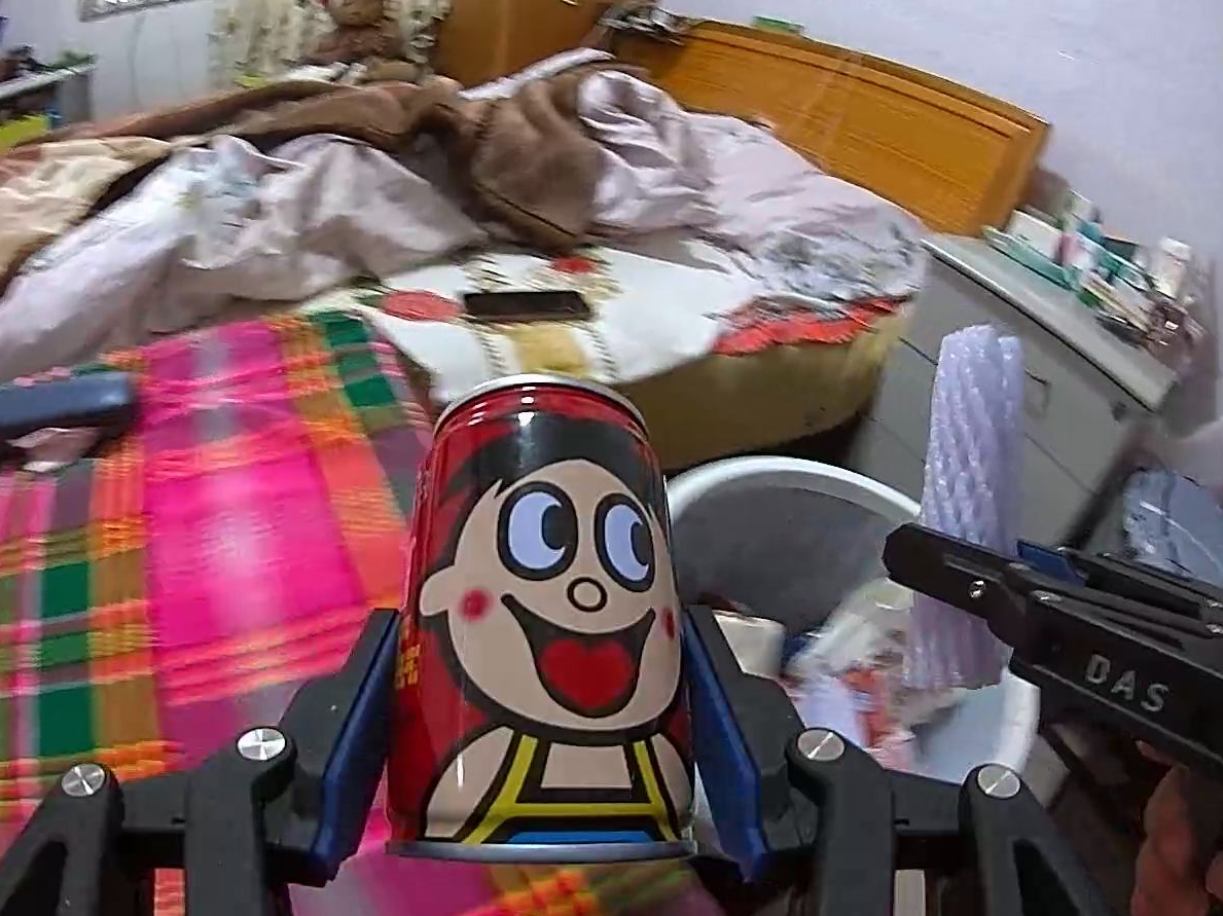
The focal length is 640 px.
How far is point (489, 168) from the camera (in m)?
0.843
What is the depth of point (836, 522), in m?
0.374
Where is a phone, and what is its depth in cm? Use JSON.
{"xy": [528, 306], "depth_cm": 75.3}
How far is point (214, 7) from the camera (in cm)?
175.8
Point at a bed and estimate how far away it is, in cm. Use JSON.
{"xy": [443, 204], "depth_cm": 81.5}
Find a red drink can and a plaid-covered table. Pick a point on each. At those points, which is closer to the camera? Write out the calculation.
Red drink can: at (541, 626), depth ≈ 9.3 cm
Plaid-covered table: at (32, 574), depth ≈ 24.2 cm
Compare the depths: 9.3 < 24.2
Closer: red drink can
